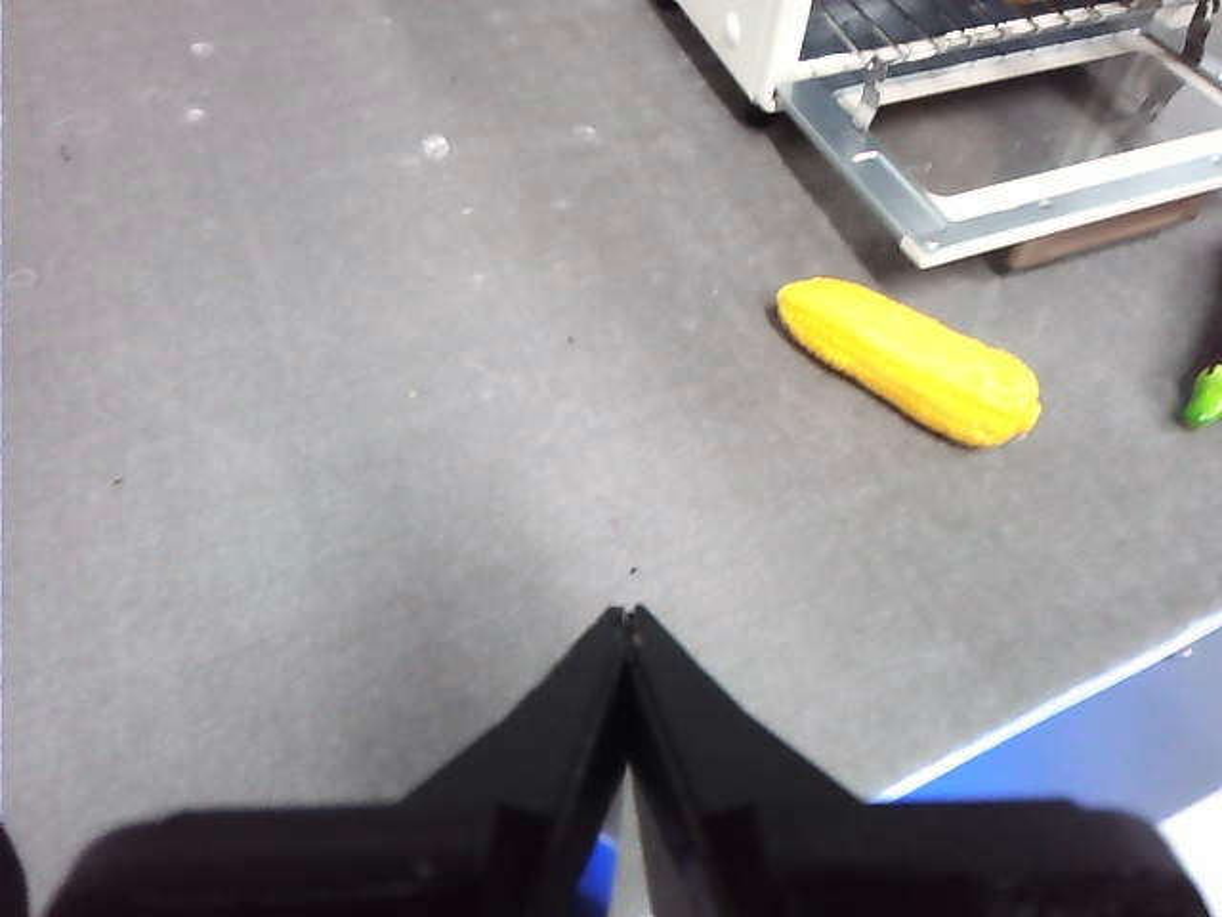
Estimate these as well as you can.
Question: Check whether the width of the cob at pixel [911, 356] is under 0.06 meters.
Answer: yes

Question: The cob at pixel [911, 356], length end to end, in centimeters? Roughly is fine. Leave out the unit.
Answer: 13

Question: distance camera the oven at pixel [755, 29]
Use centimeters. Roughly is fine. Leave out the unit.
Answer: 50

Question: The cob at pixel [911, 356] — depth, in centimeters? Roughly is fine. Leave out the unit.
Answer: 41

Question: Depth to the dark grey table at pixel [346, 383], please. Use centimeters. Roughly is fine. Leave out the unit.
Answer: 43

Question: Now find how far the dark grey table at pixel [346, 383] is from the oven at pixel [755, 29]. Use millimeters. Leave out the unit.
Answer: 307

